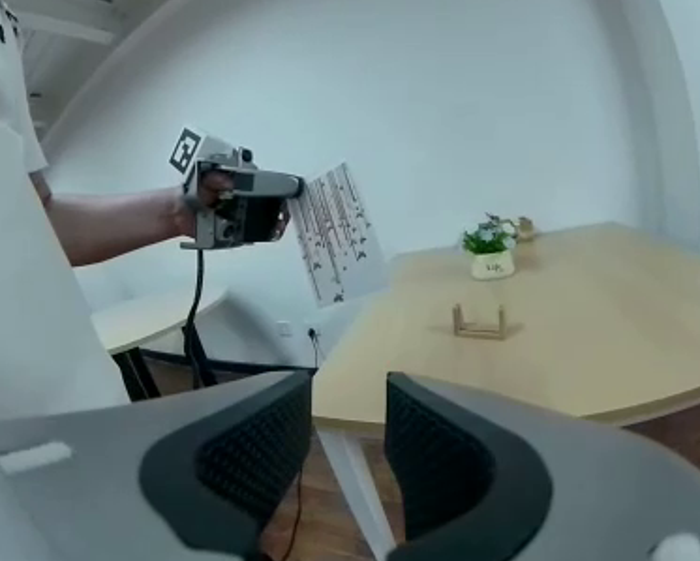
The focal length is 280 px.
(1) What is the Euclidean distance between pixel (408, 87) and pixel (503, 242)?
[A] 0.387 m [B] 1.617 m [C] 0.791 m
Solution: C
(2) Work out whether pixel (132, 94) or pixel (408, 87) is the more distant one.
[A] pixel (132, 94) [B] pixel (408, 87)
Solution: A
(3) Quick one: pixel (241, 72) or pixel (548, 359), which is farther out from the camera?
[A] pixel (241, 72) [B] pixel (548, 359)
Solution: A
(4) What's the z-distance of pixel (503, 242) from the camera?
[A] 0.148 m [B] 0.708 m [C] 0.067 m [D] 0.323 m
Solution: B
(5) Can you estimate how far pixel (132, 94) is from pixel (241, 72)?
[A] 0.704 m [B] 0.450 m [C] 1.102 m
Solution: C
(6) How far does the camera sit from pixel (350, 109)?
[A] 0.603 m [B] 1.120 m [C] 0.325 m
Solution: B
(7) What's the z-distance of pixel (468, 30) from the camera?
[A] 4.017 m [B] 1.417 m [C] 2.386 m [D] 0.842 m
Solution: D
